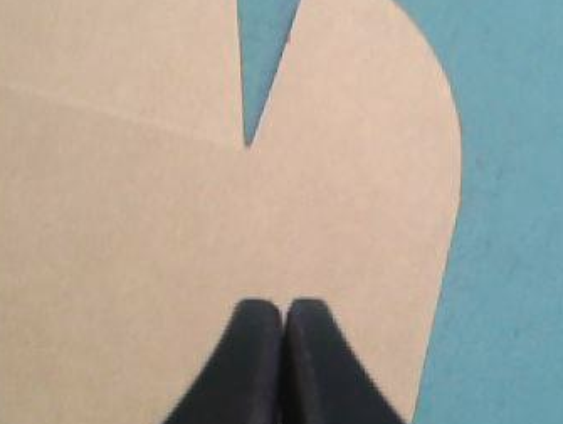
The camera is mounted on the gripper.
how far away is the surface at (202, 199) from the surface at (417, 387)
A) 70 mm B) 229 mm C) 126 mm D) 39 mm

C)

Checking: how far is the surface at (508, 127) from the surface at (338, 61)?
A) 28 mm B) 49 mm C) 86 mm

C)

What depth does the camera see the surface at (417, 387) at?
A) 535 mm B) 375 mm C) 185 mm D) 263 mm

B)

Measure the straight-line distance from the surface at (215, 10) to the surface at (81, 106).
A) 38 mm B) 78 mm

B)

